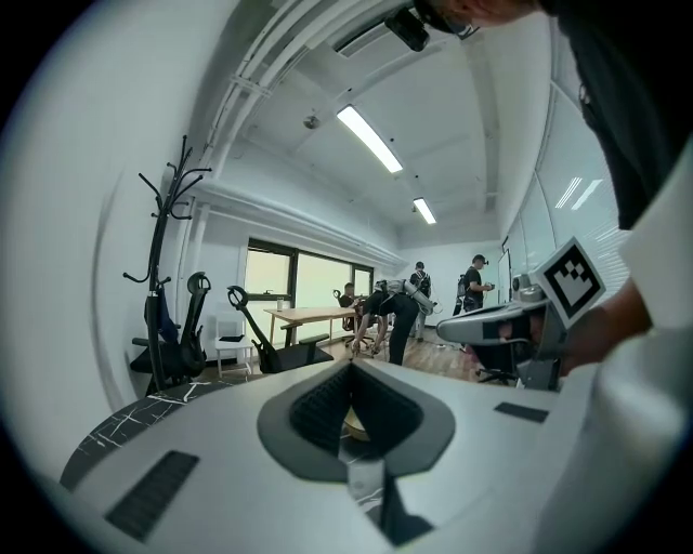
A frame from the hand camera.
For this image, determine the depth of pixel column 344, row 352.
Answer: 2.66 metres.
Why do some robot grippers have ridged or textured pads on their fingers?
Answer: The texture adds grip, so held objects are less likely to slip.
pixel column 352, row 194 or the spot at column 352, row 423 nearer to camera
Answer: The spot at column 352, row 423.
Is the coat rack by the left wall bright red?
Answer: No, the coat rack by the left wall is black.
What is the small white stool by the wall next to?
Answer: Black office chairs
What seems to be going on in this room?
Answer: People seem to be using or testing hand-held grippers and wearable gear, though the exact task isn't clear.
